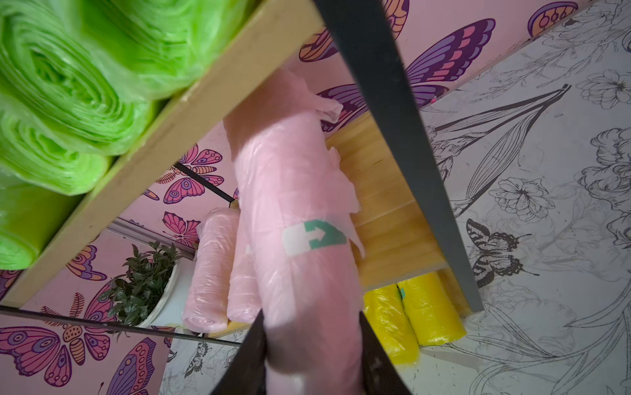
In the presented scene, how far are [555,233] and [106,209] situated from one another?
0.408 m

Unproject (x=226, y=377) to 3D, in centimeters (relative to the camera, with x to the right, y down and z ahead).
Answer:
(-2.3, 4.8, 6.2)

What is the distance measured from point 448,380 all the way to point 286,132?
31.9 cm

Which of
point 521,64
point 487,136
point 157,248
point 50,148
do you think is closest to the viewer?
point 50,148

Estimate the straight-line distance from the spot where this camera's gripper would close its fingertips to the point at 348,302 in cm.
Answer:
2.8

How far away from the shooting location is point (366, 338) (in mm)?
75

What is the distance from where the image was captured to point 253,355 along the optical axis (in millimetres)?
70

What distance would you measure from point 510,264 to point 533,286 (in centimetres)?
2.8

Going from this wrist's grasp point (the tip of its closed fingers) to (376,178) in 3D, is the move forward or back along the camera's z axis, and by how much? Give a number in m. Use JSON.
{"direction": "forward", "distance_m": 0.130}

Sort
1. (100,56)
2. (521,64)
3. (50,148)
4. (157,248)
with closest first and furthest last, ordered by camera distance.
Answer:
1. (100,56)
2. (50,148)
3. (521,64)
4. (157,248)

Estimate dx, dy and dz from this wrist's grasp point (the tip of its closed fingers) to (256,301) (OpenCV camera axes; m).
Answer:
(-0.047, 0.037, 0.099)

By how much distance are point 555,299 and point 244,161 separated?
13.36 inches

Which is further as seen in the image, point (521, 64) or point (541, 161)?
point (521, 64)

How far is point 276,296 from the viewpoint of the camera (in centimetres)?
7.5

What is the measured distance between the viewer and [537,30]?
0.410m

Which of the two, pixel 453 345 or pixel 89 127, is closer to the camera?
pixel 89 127

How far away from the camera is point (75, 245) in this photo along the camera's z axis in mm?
107

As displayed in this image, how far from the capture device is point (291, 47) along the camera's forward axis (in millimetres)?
57

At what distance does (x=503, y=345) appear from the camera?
240 mm

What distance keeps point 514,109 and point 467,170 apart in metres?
0.119

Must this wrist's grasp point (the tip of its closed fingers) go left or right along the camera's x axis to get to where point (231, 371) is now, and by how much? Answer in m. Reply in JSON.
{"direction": "left", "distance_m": 0.023}

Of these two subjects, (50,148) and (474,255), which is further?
(474,255)

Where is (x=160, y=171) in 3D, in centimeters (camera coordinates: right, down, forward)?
(-5.6, -0.8, 8.2)

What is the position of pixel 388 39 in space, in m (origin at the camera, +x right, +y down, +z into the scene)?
(0.019, -0.035, 0.054)

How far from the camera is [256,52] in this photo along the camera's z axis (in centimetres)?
5.8

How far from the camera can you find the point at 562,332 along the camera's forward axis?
221 millimetres

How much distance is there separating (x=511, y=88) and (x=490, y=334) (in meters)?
0.363
